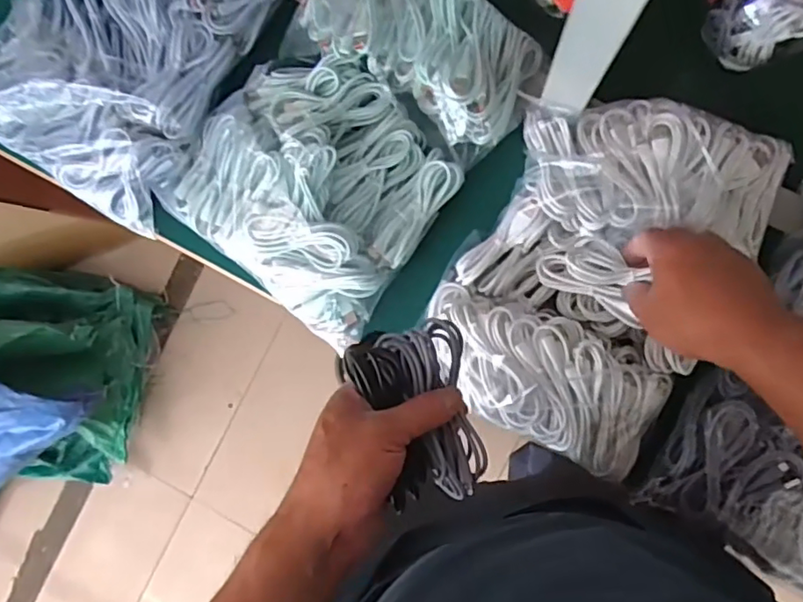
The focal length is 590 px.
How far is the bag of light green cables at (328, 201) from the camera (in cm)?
58.9
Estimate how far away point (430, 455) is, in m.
0.381
